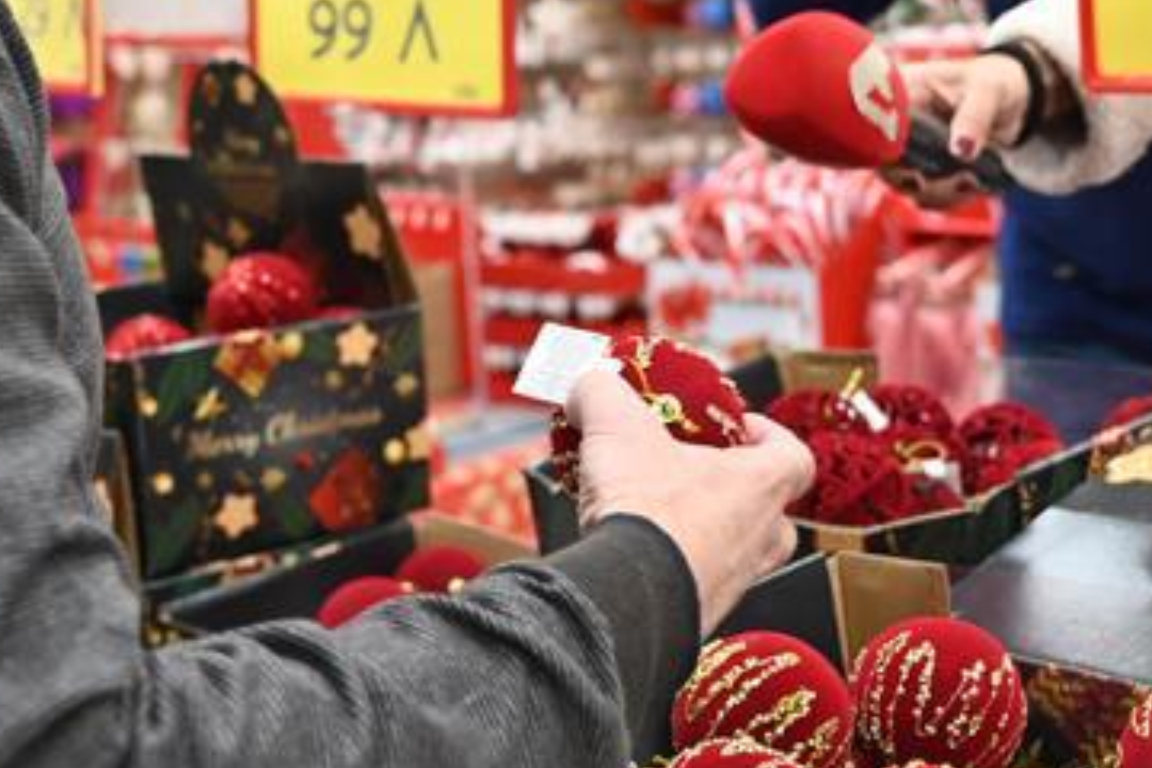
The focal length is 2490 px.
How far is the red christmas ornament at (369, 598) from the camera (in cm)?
159.6
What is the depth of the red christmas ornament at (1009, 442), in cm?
151.2
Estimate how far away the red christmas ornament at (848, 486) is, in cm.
138.7
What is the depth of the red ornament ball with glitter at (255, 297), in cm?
202.0
